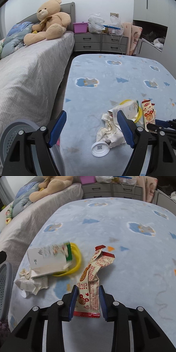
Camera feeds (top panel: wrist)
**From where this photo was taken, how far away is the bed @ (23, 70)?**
It's about 32.5 cm away.

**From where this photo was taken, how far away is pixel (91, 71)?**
It's about 36.1 cm away.

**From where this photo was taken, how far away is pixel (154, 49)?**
It's about 76.2 cm away.

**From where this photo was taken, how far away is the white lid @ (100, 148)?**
It's about 14.7 cm away.

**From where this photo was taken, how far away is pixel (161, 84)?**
It's about 30.3 cm away.

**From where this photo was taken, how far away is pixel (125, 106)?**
It's about 16.6 cm away.

